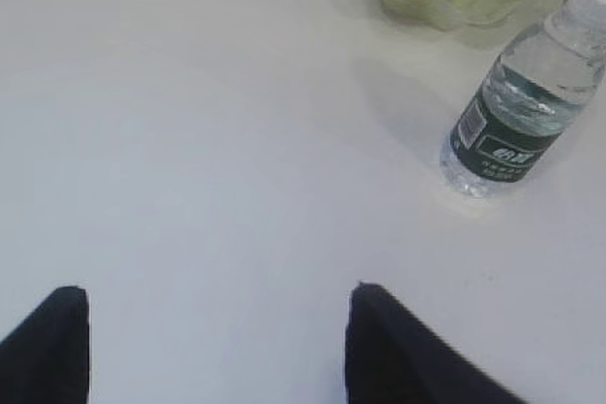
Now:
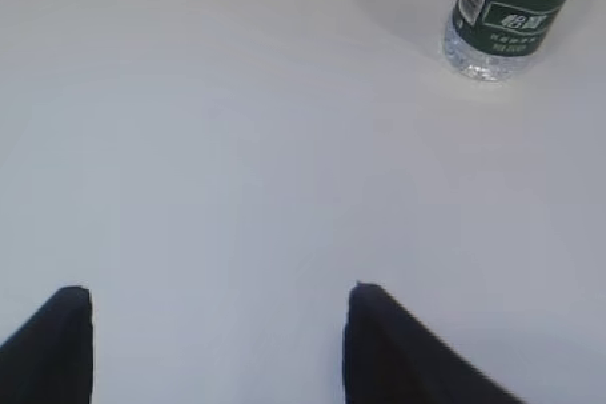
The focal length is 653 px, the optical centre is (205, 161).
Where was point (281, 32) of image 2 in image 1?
[294, 122]
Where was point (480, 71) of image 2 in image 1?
[469, 188]
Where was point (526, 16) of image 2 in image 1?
[515, 152]
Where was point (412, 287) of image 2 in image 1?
hidden
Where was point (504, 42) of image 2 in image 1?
[493, 169]
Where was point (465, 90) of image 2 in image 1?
[454, 203]
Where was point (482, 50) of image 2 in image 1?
[473, 171]
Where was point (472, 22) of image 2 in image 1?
[467, 146]
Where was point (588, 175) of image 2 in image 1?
[553, 302]
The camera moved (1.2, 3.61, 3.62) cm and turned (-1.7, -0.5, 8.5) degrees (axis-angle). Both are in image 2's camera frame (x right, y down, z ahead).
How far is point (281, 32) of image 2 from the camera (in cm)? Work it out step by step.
Same point in image 1: (294, 122)
Lens distortion: small
Corrected for the turn = (294, 122) rotated by (1.7, 0.5, -8.5) degrees = (292, 89)
Parallax in y = 89 - 32 = 57 px
Pixels from centre = 89 - 161 = -72 px
Depth = (focal length × move down - pixels from centre × move ahead) / parallax = (653 × 3.61 - (-72) × 3.62) / 57 = (2357.33 - (-260.64)) / 57 = 2617.97 / 57 = 45.9 cm
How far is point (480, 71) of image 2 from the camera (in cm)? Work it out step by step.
Same point in image 1: (469, 188)
Lens distortion: small
Corrected for the turn = (469, 188) rotated by (1.7, 0.5, -8.5) degrees = (475, 129)
Parallax in y = 129 - 71 = 58 px
Pixels from centre = 129 - 161 = -32 px
Depth = (focal length × move down - pixels from centre × move ahead) / parallax = (653 × 3.61 - (-32) × 3.62) / 58 = (2357.33 - (-115.84)) / 58 = 2473.17 / 58 = 42.6 cm
